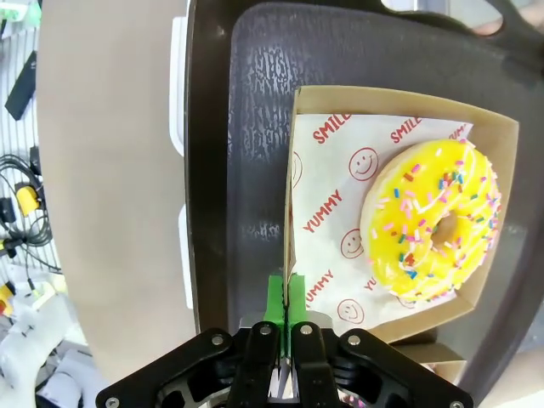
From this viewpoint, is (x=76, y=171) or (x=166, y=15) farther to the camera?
(x=76, y=171)

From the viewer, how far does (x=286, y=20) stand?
149mm

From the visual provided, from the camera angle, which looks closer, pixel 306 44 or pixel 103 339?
pixel 306 44

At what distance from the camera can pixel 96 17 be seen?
1.039 ft

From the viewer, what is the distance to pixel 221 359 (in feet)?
0.311

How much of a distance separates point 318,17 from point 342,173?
0.091 metres

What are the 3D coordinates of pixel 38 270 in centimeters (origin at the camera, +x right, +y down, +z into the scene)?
(-60.7, 15.3, 62.6)

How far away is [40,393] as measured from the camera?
4.616 ft

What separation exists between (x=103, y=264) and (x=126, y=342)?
0.580ft

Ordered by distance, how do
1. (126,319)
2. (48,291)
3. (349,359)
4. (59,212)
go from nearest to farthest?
(349,359) → (59,212) → (126,319) → (48,291)

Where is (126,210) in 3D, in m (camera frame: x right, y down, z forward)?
(-0.214, -0.002, 0.417)

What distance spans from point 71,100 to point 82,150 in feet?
0.252

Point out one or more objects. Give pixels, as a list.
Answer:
- yellow sprinkled donut (433,224)

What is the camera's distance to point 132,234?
1.411 feet

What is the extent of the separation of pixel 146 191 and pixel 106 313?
0.865 feet

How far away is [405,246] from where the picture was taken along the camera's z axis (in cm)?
14.2

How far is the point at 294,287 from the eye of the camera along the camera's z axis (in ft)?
0.424

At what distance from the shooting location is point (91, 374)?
1.663 meters
